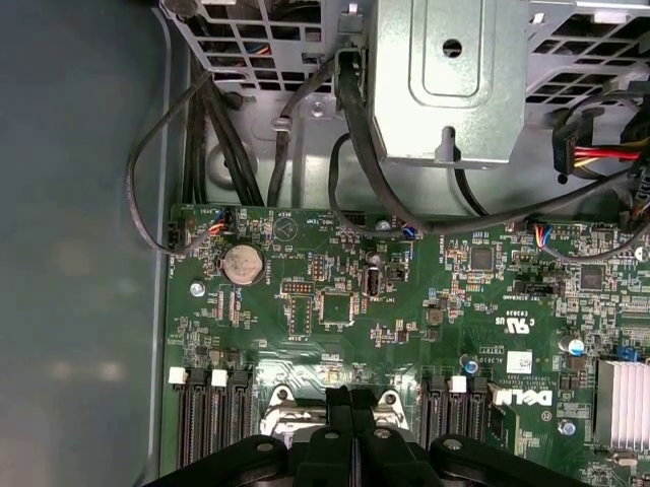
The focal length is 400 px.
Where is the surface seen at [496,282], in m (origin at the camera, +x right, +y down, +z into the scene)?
(0.089, 0.017, 0.208)

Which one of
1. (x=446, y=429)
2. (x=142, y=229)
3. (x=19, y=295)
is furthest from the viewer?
(x=446, y=429)

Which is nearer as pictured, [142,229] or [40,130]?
[40,130]

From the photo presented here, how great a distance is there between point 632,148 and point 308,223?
0.141 m

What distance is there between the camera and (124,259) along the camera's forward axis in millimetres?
170

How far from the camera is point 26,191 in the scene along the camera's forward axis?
11.2 cm

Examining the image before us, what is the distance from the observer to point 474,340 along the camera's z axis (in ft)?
0.681

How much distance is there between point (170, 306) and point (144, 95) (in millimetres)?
103

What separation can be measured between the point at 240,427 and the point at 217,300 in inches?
2.60

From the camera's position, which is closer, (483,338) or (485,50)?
(485,50)

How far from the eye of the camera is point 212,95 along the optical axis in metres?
0.209

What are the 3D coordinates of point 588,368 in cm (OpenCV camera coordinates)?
(13.8, 6.3, 20.8)

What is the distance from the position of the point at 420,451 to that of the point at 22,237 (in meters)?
0.121

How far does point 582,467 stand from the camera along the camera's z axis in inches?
8.16

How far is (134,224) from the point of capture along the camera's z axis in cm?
17.6

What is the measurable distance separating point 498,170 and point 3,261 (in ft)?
0.722

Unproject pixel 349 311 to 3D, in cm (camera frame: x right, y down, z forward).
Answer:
(1.3, 3.3, 20.8)

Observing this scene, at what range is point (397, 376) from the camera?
0.681ft

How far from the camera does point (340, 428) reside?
0.114 meters

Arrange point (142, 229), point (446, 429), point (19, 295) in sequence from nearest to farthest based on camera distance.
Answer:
point (19, 295) < point (142, 229) < point (446, 429)

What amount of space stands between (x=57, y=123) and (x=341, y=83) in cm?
9.3

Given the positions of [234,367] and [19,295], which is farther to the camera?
[234,367]

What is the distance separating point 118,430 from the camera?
17.0cm
